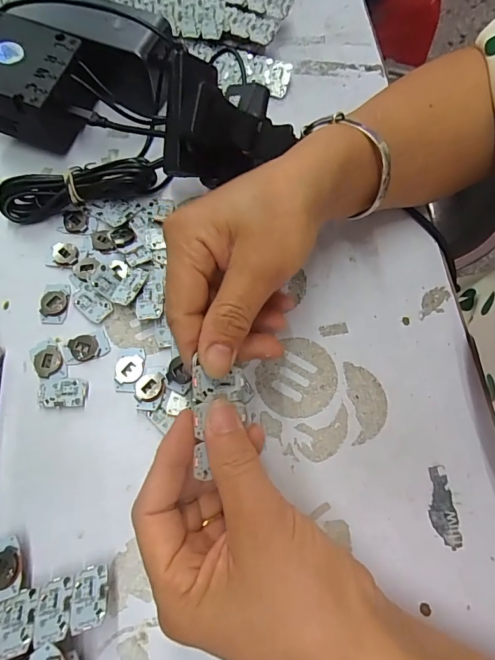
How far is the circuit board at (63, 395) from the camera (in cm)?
26.3
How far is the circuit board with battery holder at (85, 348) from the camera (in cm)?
27.4
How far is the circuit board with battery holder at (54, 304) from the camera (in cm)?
28.5
